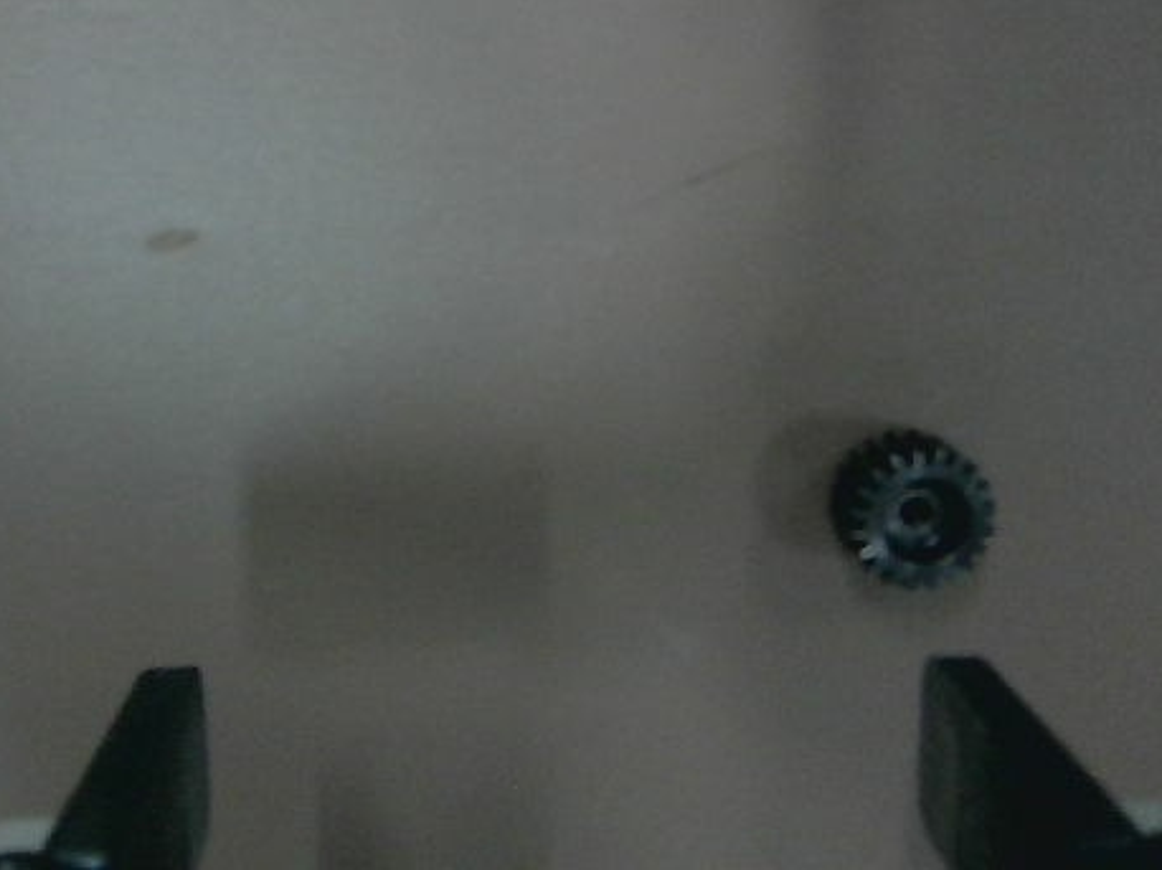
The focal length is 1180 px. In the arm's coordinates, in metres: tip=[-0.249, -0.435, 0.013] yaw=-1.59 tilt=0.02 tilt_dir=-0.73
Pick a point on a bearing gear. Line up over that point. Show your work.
Bearing gear: pixel (909, 500)
Spot straight below the gripper: (541, 612)
Offset right in the picture ≈ 0.056 m
Offset up in the picture ≈ 0.019 m
Picture right, in the arm's axes = (cos(yaw), sin(yaw)) = (cos(-1.59), sin(-1.59)) = (-0.019, -1.000)
Picture up, in the arm's axes = (-sin(yaw), cos(yaw)) = (1.000, -0.019)
Move = offset right · picture right + offset up · picture up = 0.056 · (-0.019, -1.000) + 0.019 · (1.000, -0.019) = (0.018, -0.056) m
Goal = tip + move = (-0.249, -0.435) + (0.018, -0.056) = (-0.231, -0.491) m
Length of the move = √(0.018² + (-0.056)²) = 0.059 m
Lined up before the move (within 0.02 m)? 0.059 ≥ 0.02, so no
